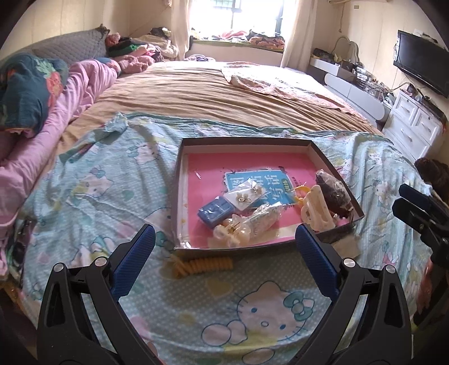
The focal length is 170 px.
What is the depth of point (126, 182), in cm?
29.0
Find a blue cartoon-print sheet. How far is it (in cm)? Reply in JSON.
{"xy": [253, 313], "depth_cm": 15.5}
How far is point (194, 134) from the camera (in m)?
0.414
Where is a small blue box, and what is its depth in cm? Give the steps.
Position in the image: (219, 209)
Edge pixels: (203, 221), (229, 202)
Apparent size = √((229 − 203)² + (221 − 202)²) = 32 px
Actual size ≈ 4.5 cm
Depth = focal length × actual size ÷ apparent size = 170 × 4.5 ÷ 32 = 23.9 cm
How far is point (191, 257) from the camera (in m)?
0.189
